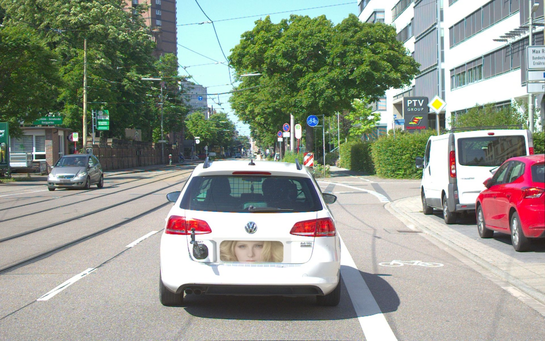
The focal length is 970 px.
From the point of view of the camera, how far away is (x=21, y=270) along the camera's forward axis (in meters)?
12.4

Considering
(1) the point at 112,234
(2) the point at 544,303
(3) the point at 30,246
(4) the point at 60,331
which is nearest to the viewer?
(4) the point at 60,331

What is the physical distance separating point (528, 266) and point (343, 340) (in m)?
5.67

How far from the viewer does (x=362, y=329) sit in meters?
8.44

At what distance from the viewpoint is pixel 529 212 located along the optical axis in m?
14.3

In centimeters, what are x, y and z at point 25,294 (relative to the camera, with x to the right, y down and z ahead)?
(-255, 132, 1011)

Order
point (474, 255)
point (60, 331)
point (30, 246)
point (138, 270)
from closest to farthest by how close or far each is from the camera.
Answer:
point (60, 331), point (138, 270), point (474, 255), point (30, 246)

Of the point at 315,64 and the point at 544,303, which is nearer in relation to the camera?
the point at 544,303

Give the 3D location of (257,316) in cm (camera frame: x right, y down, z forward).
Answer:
(-12, 135, 884)

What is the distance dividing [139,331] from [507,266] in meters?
6.47

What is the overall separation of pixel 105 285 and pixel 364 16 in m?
47.5

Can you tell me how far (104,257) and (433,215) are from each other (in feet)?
35.0

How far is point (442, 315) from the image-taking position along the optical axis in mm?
9169

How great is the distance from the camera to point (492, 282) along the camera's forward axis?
1154 cm

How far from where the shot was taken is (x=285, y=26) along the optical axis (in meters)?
55.9

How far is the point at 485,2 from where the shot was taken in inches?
2488

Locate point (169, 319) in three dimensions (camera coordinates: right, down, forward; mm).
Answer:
(-914, 1366, 8784)

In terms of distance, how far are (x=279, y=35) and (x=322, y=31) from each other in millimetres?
2660

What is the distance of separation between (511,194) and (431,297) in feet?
18.5

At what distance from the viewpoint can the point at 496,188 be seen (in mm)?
16592

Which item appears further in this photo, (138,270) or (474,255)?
(474,255)

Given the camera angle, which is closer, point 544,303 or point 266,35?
point 544,303

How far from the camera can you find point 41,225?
20.2 meters
